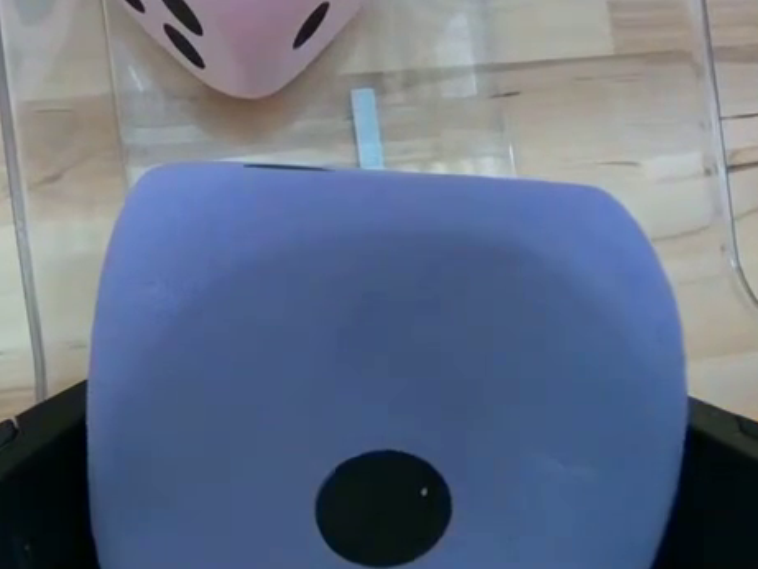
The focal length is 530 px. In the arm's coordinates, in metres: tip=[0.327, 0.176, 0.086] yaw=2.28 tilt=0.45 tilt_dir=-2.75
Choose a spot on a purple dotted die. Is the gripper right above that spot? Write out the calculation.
Purple dotted die: at (383, 362)
Spot straight below the gripper: (361, 377)
Gap right in the picture ≈ -0.009 m (measured in the arm's xy plane; from this camera angle, the point appears right of the landing spot)
Gap up in the picture ≈ 0.006 m
Picture right, in the arm's axes = (cos(yaw), sin(yaw)) = (cos(2.28), sin(2.28)) = (-0.651, 0.759)
Picture up, in the arm's axes = (-sin(yaw), cos(yaw)) = (-0.759, -0.651)
Move = gap right × picture right + gap up × picture up = -0.009 × (-0.651, 0.759) + 0.006 × (-0.759, -0.651) = (0.001, -0.011) m
Goal = tip + move = (0.327, 0.176) + (0.001, -0.011) = (0.328, 0.165) m
Distance to move = √(0.001² + (-0.011)²) = 0.011 m
Lined up (within 0.02 m)? 0.011 < 0.02, so yes
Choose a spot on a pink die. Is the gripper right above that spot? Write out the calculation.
Pink die: at (244, 23)
Spot straight below the gripper: (361, 377)
Gap right in the picture ≈ -0.024 m
Gap up in the picture ≈ 0.087 m
Picture right, in the arm's axes = (cos(yaw), sin(yaw)) = (cos(2.28), sin(2.28)) = (-0.651, 0.759)
Picture up, in the arm's axes = (-sin(yaw), cos(yaw)) = (-0.759, -0.651)
Move = gap right × picture right + gap up × picture up = -0.024 × (-0.651, 0.759) + 0.087 × (-0.759, -0.651) = (-0.050, -0.075) m
Goal = tip + move = (0.327, 0.176) + (-0.050, -0.075) = (0.277, 0.101) m
Distance to move = √((-0.050)² + (-0.075)²) = 0.090 m
Lined up (within 0.02 m)? 0.090 ≥ 0.02, so no
